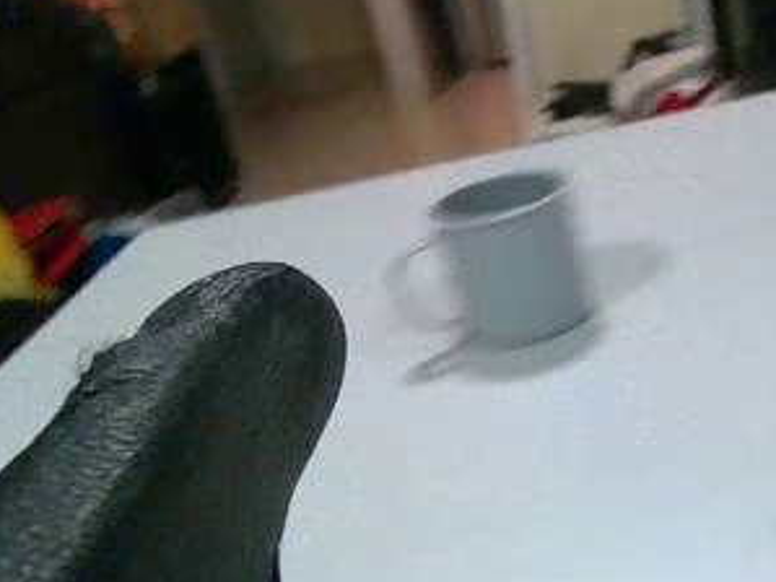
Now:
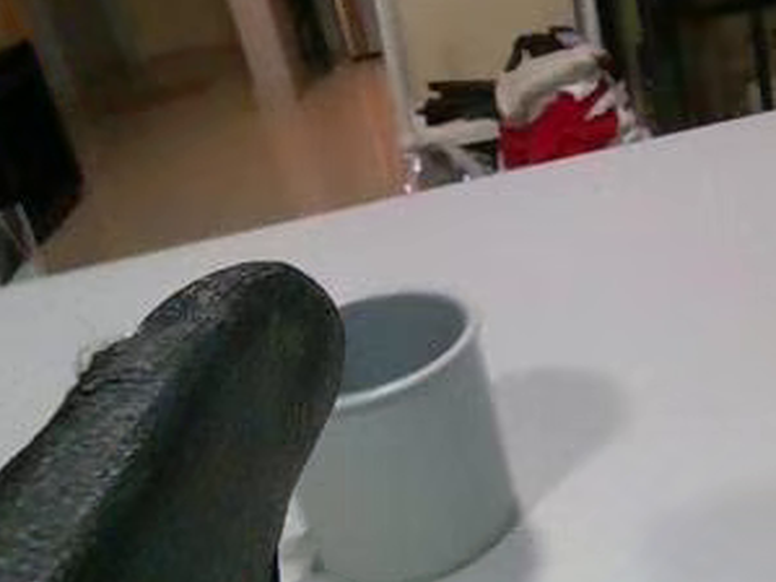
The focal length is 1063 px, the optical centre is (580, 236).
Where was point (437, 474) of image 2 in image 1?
[539, 281]
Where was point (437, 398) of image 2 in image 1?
[540, 230]
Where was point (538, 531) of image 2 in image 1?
[606, 324]
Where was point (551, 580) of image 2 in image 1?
[612, 349]
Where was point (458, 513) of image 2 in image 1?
[552, 309]
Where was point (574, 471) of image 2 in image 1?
[634, 297]
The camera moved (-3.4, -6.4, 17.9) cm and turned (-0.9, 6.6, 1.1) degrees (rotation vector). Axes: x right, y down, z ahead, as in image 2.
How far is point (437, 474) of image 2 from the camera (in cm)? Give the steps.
Same point in image 1: (539, 281)
Lens distortion: small
Without the rotation = (539, 281) rotated by (0.9, -6.6, -1.1) degrees = (416, 267)
Parallax in y = 267 - 474 = -207 px
Pixels from centre = 267 - 236 = 31 px
Depth = (focal length * move down - pixels from centre * move ahead) / parallax = (1063 * (-6.4) - 31 * 17.9) / (-207) = (-6803.2 - 554.9) / (-207) = -7358.1 / (-207) = 35.5 cm
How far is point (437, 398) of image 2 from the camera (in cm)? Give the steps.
Same point in image 1: (540, 230)
Lens distortion: small
Without the rotation = (540, 230) rotated by (0.9, -6.6, -1.1) degrees = (416, 215)
Parallax in y = 215 - 398 = -183 px
Pixels from centre = 215 - 236 = -21 px
Depth = (focal length * move down - pixels from centre * move ahead) / parallax = (1063 * (-6.4) - (-21) * 17.9) / (-183) = (-6803.2 - (-375.9)) / (-183) = -6427.3 / (-183) = 35.1 cm
